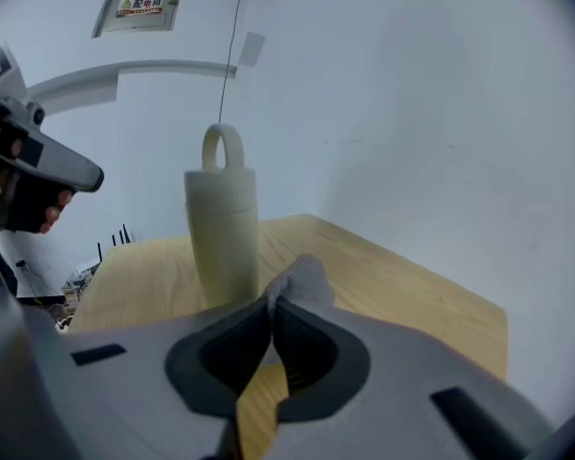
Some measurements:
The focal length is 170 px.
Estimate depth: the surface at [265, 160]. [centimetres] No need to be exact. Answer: 77
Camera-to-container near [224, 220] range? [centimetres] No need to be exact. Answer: 11
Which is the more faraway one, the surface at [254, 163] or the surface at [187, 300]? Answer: surface at [254, 163]
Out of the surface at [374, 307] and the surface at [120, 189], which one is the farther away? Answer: surface at [120, 189]
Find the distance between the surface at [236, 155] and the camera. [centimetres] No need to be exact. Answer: 10
